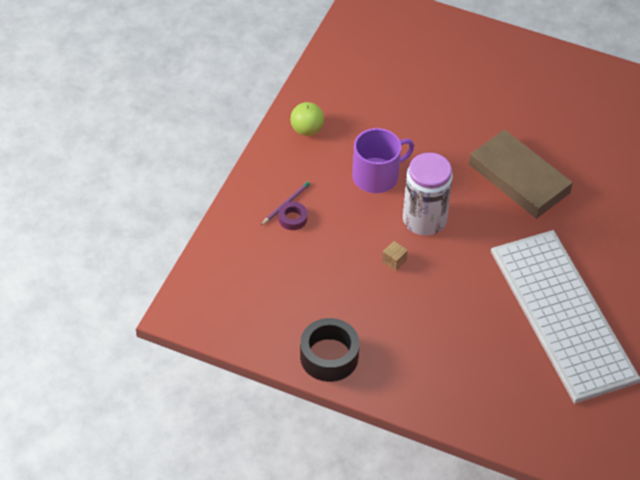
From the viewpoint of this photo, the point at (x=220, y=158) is 4.02m away.
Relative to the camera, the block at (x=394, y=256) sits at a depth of 3.00m.
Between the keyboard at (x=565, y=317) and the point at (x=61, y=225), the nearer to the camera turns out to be the keyboard at (x=565, y=317).
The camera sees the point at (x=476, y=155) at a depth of 3.15m.
